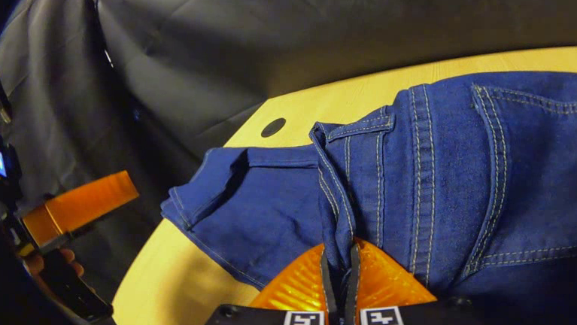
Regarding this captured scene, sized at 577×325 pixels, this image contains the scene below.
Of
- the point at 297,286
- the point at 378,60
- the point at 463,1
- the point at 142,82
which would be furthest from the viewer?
the point at 142,82

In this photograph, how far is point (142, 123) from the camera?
611mm

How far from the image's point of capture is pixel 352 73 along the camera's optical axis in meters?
0.418

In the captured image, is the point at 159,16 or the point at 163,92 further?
the point at 163,92

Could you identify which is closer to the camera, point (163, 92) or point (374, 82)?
point (374, 82)

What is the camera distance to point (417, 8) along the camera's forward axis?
0.848ft

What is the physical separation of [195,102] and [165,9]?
293 mm

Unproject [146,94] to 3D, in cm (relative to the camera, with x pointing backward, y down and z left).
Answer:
(-57.0, -19.6, 41.6)

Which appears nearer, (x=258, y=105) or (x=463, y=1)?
(x=463, y=1)

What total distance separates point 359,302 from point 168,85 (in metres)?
0.662

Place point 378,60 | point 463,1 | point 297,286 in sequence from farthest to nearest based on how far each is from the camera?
point 378,60 > point 463,1 > point 297,286

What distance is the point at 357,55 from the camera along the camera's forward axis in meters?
0.384

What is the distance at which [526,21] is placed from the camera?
0.529ft

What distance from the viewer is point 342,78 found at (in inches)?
17.12

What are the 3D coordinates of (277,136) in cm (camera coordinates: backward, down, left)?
(-40.5, -4.9, 1.8)

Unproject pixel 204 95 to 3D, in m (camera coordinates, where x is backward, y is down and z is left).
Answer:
(-0.579, -0.186, 0.224)

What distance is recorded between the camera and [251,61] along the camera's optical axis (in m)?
0.469

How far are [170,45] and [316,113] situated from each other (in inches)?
16.29

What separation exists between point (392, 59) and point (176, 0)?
48.1cm

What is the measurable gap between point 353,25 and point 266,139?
0.896 feet

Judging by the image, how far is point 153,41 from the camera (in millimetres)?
447

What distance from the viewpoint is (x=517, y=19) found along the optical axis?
0.558 ft

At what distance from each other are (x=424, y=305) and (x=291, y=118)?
397 mm
